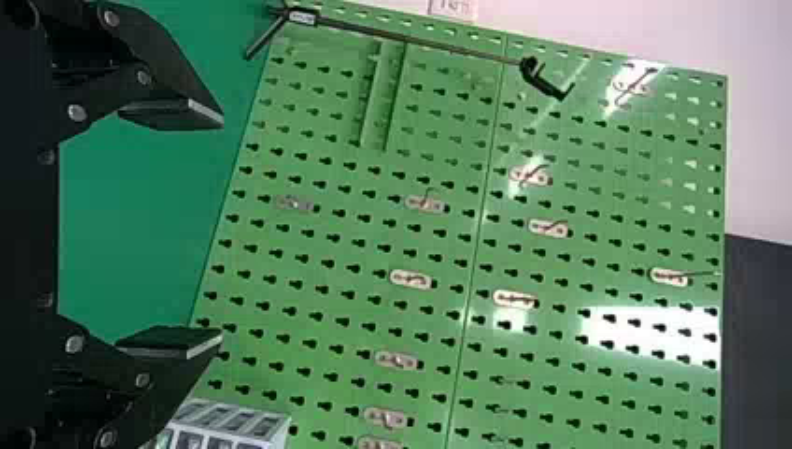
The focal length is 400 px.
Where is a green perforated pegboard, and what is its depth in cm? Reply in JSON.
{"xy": [391, 122], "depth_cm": 82.5}
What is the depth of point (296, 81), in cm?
84.4
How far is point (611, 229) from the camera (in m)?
0.805
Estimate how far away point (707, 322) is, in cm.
77.4
